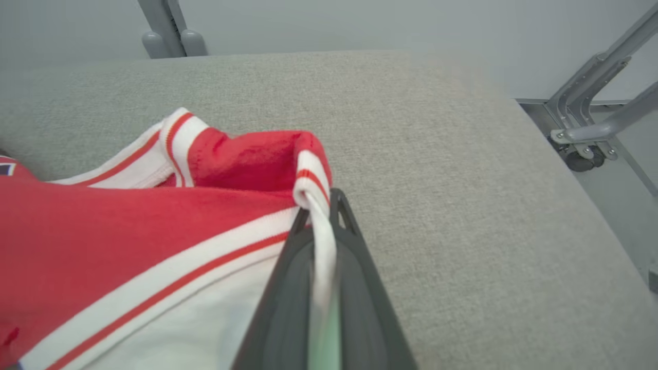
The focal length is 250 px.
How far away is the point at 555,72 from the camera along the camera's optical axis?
0.687 m

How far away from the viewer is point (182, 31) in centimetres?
46.1

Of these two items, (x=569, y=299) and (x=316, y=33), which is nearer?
(x=569, y=299)

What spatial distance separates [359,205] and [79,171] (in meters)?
0.186

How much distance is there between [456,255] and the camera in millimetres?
156

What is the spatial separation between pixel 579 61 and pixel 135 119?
1016 millimetres

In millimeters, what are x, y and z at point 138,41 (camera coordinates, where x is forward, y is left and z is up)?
(457, 359, 266)

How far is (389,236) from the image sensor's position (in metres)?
0.157

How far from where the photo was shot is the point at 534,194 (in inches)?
7.49

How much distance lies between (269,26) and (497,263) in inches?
20.73

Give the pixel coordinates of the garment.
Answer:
[128, 230]

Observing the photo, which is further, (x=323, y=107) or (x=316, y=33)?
(x=316, y=33)

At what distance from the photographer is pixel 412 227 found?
0.533 ft

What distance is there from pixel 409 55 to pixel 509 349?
0.893ft

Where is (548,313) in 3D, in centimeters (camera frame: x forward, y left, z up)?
(14.4, -13.2, -7.9)

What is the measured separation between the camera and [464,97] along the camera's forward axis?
24.3cm

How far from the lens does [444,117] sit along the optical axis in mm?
223

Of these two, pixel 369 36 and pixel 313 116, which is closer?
pixel 313 116
